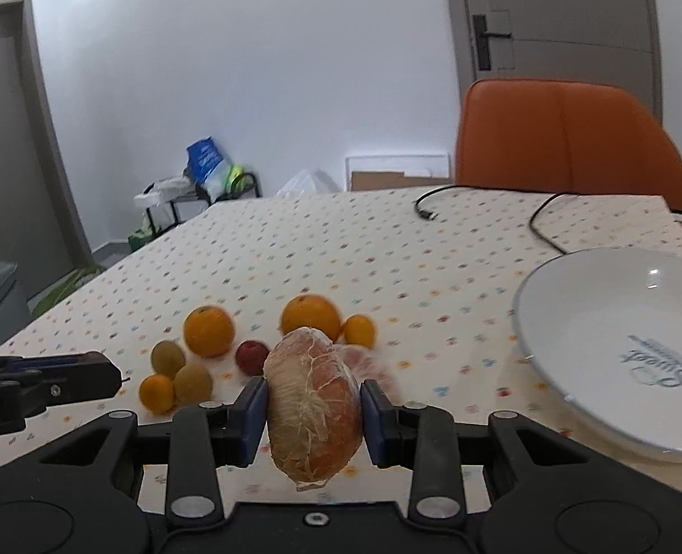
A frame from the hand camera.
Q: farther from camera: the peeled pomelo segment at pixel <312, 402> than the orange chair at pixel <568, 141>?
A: No.
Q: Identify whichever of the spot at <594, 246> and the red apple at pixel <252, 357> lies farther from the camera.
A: The spot at <594, 246>.
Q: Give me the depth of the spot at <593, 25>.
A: 122cm.
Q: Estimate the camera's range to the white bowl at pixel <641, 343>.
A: 23cm.
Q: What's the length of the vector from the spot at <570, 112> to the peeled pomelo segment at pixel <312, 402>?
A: 75cm.
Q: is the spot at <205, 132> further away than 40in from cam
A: Yes.
